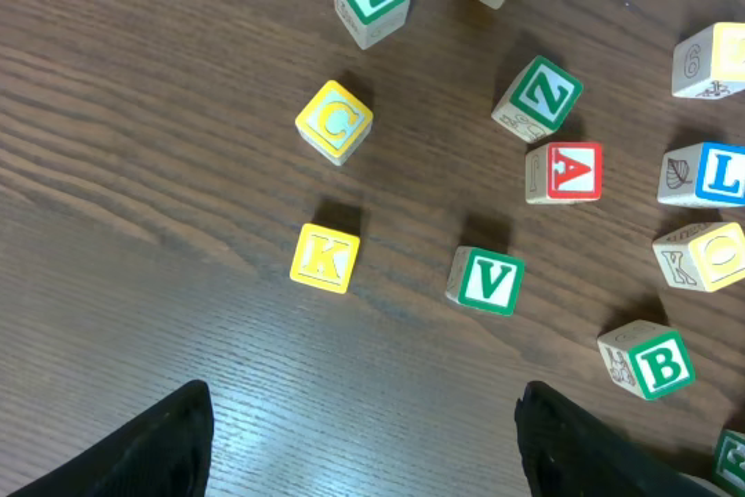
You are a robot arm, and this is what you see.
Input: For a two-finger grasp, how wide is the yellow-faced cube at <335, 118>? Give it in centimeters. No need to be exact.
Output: 3 centimeters.
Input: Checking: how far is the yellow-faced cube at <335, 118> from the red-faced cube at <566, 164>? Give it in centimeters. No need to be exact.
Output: 12 centimeters.
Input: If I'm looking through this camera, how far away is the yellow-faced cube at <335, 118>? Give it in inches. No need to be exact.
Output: 9 inches.
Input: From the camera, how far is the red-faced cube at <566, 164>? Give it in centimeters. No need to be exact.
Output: 23 centimeters.
